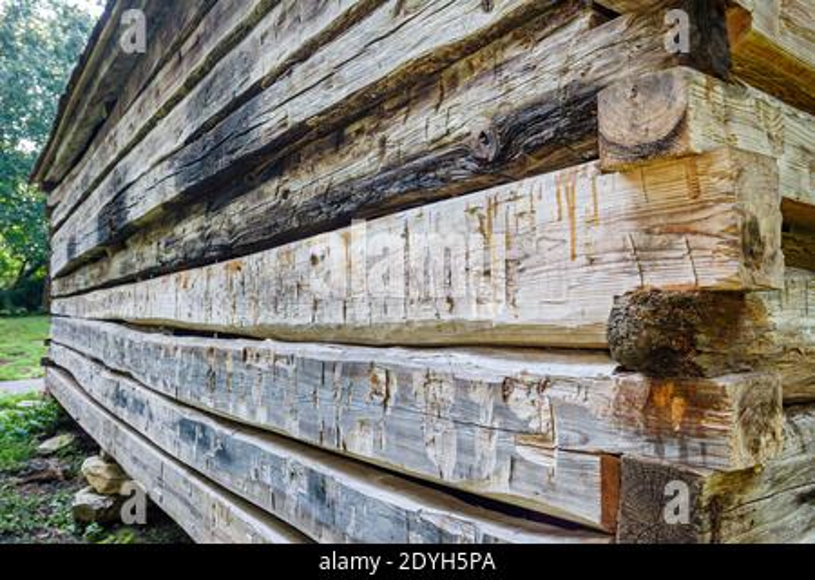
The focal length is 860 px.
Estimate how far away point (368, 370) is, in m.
2.789
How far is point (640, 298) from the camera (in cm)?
197.3
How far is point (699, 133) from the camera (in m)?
1.907
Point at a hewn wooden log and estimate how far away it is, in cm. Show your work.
Pixel: (488, 260)
Endpoints: (53, 309), (776, 216)
Span in the image = sqrt((776 - 53)**2 + (309 - 216)**2) = 729 px
True span ~ 195.4 cm
Distance = focal length * true span / span in the image = 860 * 195.4 / 729 = 230.5 cm
